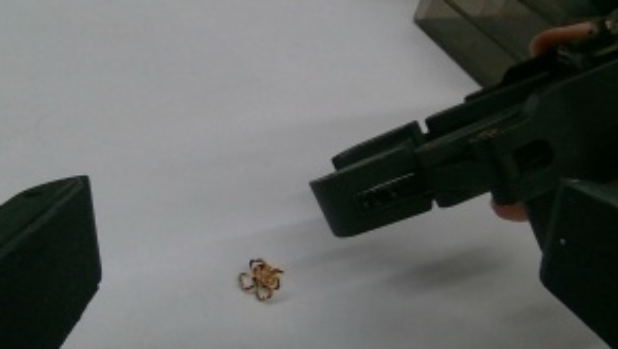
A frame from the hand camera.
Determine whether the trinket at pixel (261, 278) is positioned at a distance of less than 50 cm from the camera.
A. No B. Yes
B. Yes
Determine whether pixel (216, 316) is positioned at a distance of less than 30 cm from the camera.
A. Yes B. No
A. Yes
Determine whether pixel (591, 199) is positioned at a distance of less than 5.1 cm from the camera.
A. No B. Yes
A. No
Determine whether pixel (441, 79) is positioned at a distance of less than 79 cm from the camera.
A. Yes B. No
A. Yes
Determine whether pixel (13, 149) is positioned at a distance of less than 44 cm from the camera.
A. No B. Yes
B. Yes
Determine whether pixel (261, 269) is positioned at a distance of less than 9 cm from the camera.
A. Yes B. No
B. No
